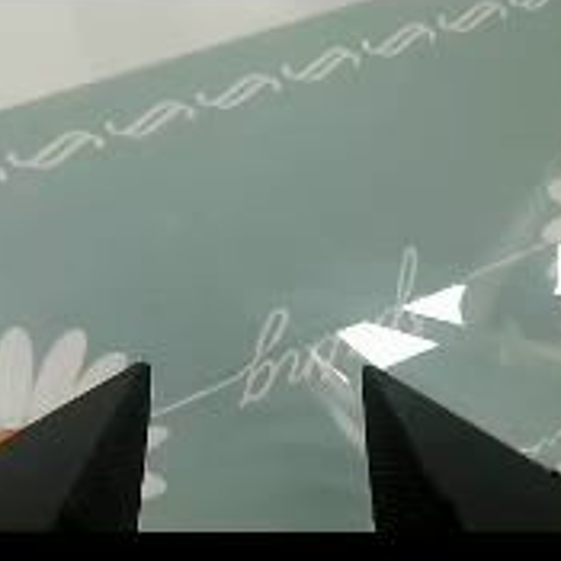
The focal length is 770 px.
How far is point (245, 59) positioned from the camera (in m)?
0.285

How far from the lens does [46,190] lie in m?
0.269

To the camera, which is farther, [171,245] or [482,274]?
[482,274]

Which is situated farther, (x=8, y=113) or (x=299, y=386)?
(x=299, y=386)

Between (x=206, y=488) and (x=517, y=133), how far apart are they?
209mm

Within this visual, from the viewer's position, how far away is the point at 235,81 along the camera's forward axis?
0.937ft

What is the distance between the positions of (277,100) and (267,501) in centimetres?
17.8

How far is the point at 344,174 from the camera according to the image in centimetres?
31.6

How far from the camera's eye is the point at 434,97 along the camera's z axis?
32.2 centimetres

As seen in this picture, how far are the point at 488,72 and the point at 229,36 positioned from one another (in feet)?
0.390

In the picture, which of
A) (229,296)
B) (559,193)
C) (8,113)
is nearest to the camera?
(8,113)

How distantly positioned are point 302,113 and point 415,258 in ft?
0.283

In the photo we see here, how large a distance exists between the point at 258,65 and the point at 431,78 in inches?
3.06

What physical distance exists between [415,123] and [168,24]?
0.112 meters

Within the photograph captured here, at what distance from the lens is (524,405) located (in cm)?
40.0

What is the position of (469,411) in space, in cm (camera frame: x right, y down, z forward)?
(9.4, 6.5, 38.5)

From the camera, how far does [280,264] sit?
1.036ft

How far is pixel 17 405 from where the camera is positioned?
287 mm

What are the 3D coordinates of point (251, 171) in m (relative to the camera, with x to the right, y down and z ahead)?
(-0.011, -0.042, 0.299)

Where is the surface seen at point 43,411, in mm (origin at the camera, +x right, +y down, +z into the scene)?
(-90, 50, 292)

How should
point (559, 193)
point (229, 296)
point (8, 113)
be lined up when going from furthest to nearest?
point (559, 193) → point (229, 296) → point (8, 113)

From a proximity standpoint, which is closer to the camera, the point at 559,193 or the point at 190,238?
the point at 190,238

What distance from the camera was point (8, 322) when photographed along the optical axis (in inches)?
10.89
